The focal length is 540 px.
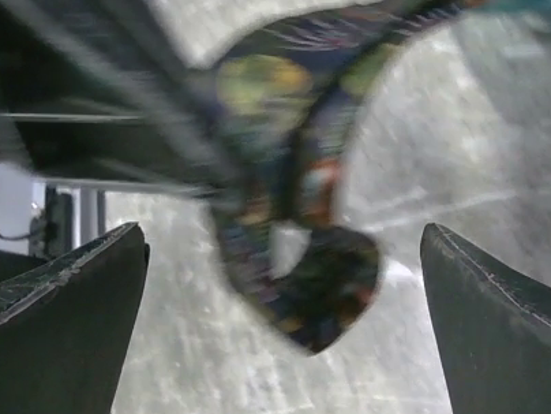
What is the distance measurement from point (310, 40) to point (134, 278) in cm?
7.7

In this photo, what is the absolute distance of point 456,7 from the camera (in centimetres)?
15.7

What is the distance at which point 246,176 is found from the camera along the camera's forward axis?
14.1cm

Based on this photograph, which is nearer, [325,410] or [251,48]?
[251,48]

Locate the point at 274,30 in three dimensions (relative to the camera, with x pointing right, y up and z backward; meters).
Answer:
(0.000, 0.048, -0.143)

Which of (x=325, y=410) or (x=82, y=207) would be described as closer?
(x=325, y=410)

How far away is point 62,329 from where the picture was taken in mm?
101

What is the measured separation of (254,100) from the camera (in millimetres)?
138

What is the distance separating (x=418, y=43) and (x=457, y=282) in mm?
235

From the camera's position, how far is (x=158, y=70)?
14.4cm

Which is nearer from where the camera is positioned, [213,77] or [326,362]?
[213,77]

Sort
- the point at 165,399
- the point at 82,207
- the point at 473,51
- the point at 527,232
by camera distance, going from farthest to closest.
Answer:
the point at 82,207 > the point at 165,399 > the point at 473,51 > the point at 527,232

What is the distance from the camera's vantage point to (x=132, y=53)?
14.2 centimetres

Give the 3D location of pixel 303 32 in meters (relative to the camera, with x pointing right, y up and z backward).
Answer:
(0.008, 0.047, -0.142)

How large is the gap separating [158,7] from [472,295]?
53.0 cm

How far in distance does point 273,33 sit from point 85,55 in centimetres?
4.9

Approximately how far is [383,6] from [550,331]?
0.348 feet

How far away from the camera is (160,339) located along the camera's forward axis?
1.337 feet

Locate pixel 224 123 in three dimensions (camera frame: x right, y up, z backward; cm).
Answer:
(-1.3, 2.2, -14.2)

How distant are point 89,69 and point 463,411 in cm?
12.1

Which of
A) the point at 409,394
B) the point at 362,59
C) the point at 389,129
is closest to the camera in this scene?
the point at 362,59

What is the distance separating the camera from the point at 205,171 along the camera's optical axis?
0.470 feet

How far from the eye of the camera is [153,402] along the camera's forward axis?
394 mm
